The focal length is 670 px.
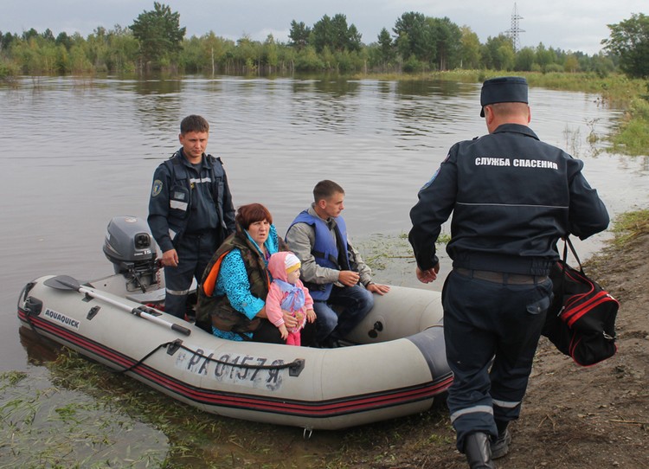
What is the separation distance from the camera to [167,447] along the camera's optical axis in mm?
3689

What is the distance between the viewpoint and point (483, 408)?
2711mm

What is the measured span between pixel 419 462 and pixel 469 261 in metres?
1.10

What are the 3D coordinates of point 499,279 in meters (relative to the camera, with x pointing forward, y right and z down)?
(2.58, 0.67, 0.17)

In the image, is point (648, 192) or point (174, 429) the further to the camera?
point (648, 192)

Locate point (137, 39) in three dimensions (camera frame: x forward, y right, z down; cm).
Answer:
(5991, -1675, -1745)

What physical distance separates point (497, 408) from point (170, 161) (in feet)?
8.84

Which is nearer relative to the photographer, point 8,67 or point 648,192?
point 648,192

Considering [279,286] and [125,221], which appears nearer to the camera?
[279,286]

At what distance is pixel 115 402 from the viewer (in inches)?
166

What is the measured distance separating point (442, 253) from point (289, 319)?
12.2 feet

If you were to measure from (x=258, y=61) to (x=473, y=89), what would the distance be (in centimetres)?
3414

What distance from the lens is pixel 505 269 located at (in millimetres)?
2564

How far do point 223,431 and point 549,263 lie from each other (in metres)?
2.15

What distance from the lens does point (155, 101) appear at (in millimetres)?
25172

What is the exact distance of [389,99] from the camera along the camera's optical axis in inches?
1180

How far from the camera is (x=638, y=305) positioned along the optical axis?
466cm

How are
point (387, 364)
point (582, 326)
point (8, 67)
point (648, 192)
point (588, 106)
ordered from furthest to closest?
point (8, 67) > point (588, 106) > point (648, 192) > point (387, 364) > point (582, 326)

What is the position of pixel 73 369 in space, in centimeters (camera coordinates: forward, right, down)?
(469, -176, 95)

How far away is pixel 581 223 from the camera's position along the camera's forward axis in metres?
2.68

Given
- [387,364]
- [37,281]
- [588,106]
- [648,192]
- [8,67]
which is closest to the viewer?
[387,364]

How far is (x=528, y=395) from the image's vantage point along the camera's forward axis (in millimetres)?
3664

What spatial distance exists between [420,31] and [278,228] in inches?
2826
